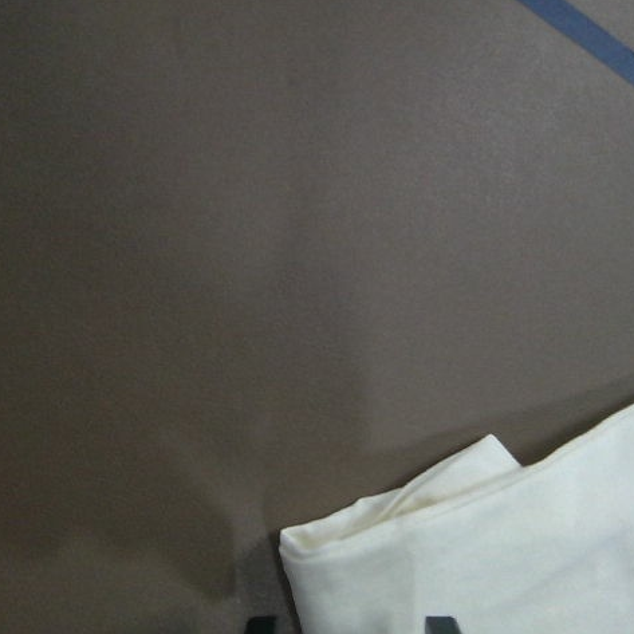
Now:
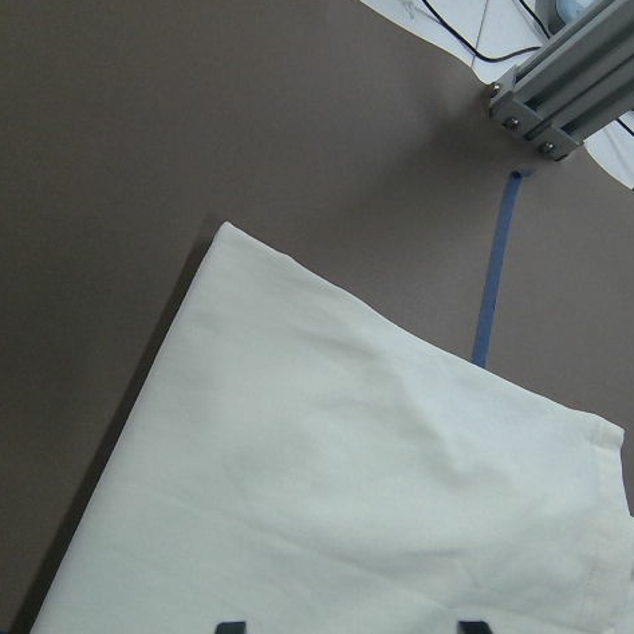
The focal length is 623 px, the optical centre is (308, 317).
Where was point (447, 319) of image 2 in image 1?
out of view
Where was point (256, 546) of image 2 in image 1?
out of view
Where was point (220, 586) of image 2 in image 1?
out of view
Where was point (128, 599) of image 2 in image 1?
out of view
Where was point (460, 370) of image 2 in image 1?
out of view
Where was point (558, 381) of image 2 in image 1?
out of view
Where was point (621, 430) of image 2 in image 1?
out of view
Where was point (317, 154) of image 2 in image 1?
out of view
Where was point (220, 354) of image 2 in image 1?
out of view
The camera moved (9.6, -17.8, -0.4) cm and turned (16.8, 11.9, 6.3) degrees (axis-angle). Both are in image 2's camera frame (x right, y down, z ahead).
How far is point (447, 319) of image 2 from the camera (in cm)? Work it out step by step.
Same point in image 1: out of view, so can't triangulate
Depth by eye ≈ 36.0 cm
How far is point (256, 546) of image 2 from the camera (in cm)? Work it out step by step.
Same point in image 1: out of view, so can't triangulate
Depth by eye ≈ 27.1 cm
